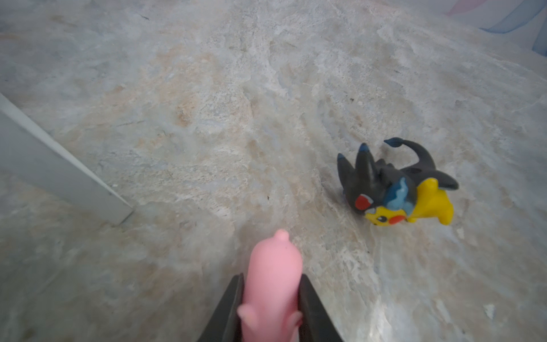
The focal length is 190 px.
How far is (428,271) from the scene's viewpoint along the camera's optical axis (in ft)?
0.396

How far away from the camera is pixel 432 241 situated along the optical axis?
5.12 inches

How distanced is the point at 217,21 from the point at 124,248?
23.5 centimetres

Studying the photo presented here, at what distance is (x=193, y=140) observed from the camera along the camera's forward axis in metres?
0.145

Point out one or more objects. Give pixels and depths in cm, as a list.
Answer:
- black-and-yellow creature (393, 190): 9.6 cm

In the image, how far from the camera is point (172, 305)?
9.9 centimetres

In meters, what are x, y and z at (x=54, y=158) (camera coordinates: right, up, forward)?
(-0.076, 0.005, 0.068)

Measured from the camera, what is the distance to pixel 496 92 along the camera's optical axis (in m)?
0.217

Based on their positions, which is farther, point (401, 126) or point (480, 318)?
point (401, 126)

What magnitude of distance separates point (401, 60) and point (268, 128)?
0.639 feet

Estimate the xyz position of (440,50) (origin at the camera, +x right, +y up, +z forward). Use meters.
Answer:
(0.221, 0.150, 0.247)

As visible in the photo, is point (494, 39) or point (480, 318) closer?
point (480, 318)

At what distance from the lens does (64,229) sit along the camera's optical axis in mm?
109

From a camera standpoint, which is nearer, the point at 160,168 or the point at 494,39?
the point at 160,168

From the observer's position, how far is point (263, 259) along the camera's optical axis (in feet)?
0.278

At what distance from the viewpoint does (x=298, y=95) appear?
0.180 meters

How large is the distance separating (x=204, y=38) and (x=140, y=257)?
0.203 m

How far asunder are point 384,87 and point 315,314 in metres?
0.214
